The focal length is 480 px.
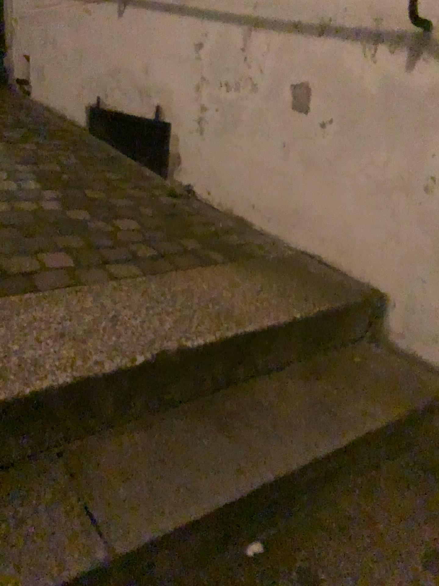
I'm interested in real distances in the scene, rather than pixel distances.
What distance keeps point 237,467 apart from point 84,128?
243cm

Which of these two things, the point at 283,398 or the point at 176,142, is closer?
the point at 283,398

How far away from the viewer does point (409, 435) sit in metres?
1.31

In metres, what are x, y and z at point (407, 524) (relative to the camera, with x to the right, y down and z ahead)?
(0.44, 0.56, 1.12)

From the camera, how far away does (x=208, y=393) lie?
1204mm

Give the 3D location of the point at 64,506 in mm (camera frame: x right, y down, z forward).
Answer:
(-278, 393, 857)

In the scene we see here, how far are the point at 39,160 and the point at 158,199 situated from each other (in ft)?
2.03

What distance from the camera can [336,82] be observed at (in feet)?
4.92

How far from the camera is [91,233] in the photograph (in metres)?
1.57

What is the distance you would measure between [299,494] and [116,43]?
7.46 ft

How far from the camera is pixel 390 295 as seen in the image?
4.88ft

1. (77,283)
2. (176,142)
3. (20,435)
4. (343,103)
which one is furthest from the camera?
(176,142)

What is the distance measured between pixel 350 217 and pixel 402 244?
0.20m

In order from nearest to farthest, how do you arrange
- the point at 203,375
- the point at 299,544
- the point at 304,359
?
the point at 299,544, the point at 203,375, the point at 304,359

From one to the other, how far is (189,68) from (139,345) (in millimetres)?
1442

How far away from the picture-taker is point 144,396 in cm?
108

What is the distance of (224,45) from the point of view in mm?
1853

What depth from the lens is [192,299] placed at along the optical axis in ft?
4.26

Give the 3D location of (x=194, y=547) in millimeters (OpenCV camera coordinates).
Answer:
(-47, 506, 929)

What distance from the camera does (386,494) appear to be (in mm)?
1190

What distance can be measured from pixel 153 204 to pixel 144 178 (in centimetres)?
34

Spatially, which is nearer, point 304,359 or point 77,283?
point 77,283
